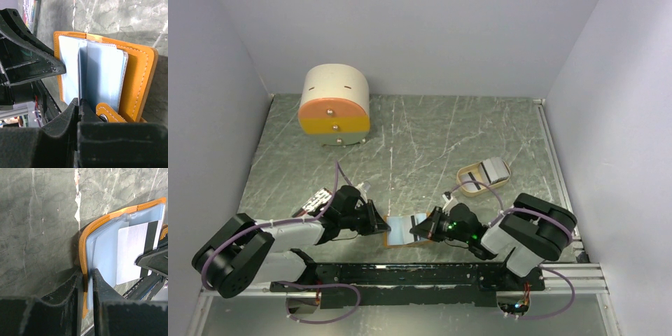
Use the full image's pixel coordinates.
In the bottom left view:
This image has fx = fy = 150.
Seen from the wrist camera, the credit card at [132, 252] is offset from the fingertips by 5 cm right.
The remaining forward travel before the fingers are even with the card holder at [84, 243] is 1 cm.
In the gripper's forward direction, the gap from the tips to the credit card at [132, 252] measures 3 cm.
